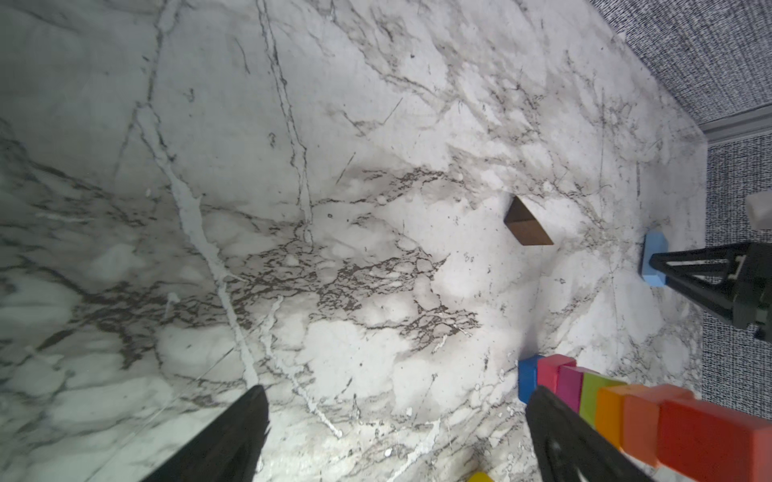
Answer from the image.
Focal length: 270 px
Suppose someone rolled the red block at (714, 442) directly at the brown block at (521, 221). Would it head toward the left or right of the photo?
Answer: left
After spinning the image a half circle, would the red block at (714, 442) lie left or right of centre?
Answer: left
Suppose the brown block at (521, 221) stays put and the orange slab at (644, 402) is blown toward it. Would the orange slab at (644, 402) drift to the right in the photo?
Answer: no
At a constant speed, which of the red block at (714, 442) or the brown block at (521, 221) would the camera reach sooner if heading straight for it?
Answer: the red block
